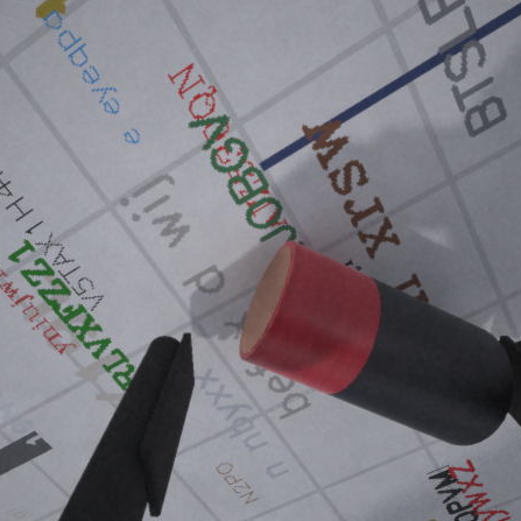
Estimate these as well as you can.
> To line the hand up with the battery, how far left or right, and how far up or down, in millimeters? A rough figure will do.
Right: 2 mm, then up: 17 mm.
